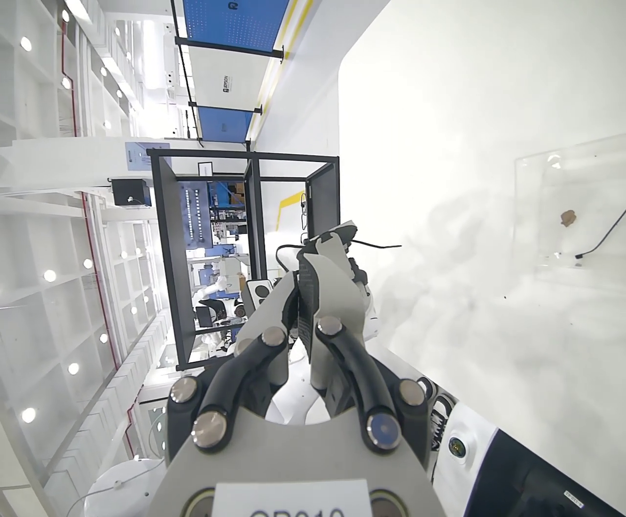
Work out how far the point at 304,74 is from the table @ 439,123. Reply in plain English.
Estimated: 208.9 centimeters.

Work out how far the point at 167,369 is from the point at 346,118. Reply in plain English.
Estimated: 530.5 centimeters.

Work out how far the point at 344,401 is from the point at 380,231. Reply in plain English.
Estimated: 40.6 centimeters.

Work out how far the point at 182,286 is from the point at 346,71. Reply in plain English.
Estimated: 89.5 centimeters.

